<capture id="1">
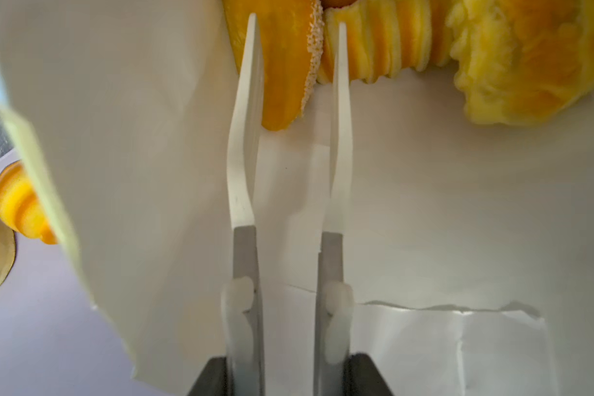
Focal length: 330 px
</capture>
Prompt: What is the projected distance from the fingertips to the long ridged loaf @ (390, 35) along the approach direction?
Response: 15.6 cm

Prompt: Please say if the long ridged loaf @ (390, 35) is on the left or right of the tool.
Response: right

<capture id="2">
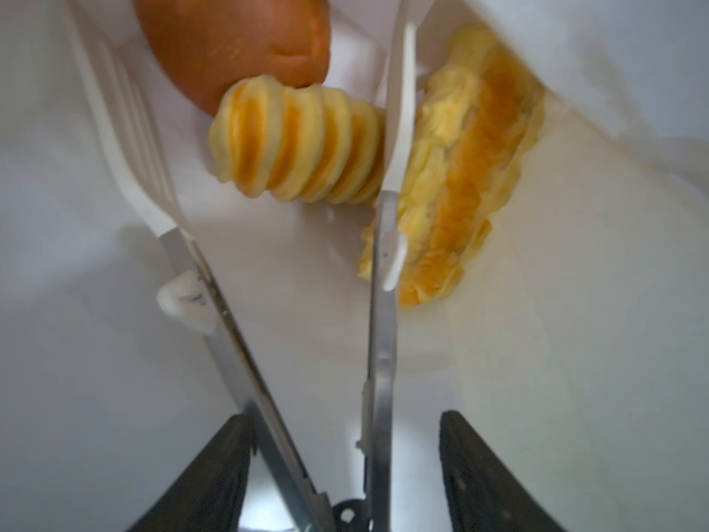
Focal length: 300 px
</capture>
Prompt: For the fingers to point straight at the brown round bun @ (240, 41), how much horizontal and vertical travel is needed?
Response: 4.4 cm left, 11.1 cm up

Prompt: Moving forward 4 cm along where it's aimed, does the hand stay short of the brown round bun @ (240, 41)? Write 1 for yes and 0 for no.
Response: 1

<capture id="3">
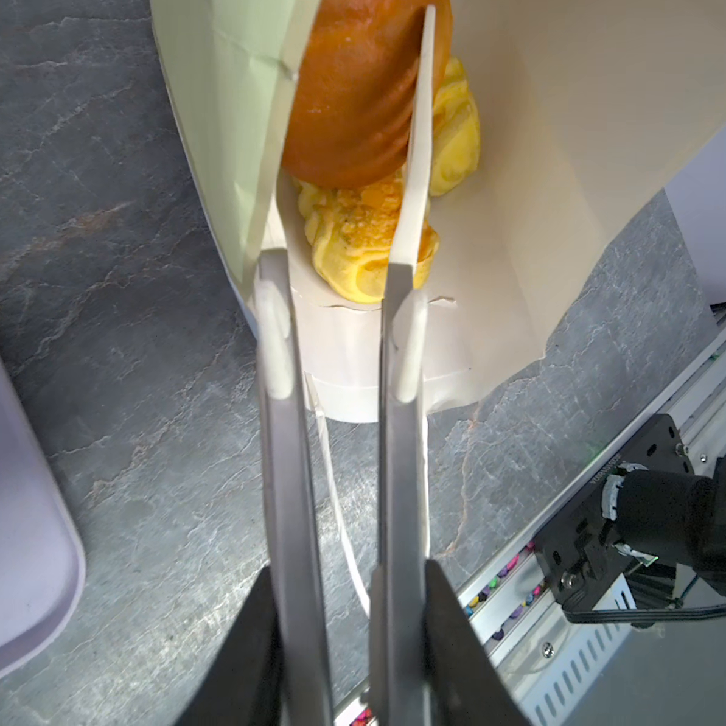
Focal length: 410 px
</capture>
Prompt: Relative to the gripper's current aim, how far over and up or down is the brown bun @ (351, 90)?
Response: 0.5 cm right, 10.0 cm up

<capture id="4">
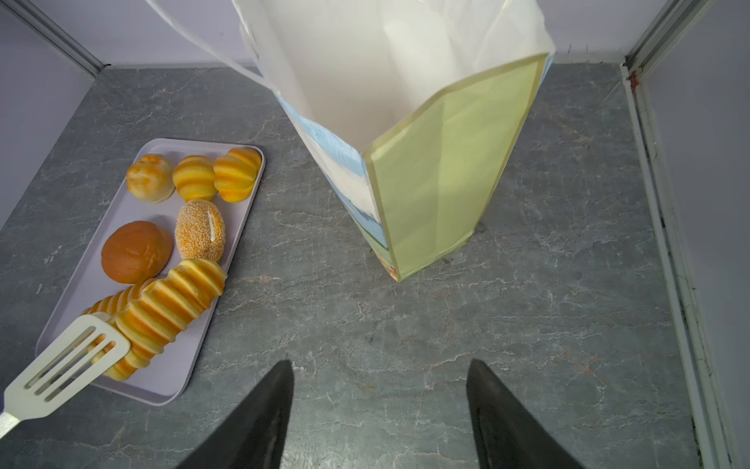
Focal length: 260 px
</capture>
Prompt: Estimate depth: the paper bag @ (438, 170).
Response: 17.3 cm

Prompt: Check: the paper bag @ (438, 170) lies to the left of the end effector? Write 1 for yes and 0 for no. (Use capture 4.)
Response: 0

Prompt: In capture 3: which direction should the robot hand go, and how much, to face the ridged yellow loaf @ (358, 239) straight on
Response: 0.9 cm right, 5.0 cm up

